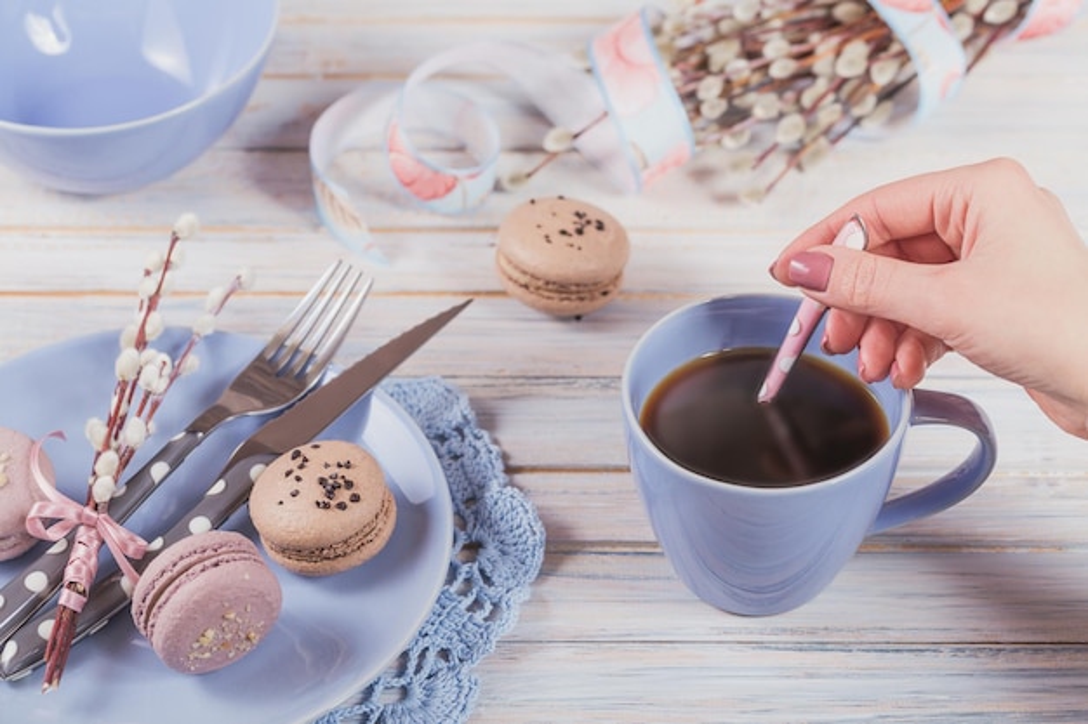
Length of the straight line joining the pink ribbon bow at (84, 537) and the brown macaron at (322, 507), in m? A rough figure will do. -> My estimate is 0.08 m.
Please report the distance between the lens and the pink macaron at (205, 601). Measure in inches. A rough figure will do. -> Maybe 24 in.
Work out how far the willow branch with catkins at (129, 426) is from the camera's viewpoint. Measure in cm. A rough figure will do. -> Estimated at 66 cm.
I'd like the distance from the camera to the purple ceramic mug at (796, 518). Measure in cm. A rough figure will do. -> Looks like 61 cm.
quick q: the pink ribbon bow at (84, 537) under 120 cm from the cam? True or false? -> True
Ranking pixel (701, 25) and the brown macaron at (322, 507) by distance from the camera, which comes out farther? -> Pixel (701, 25) is further away.
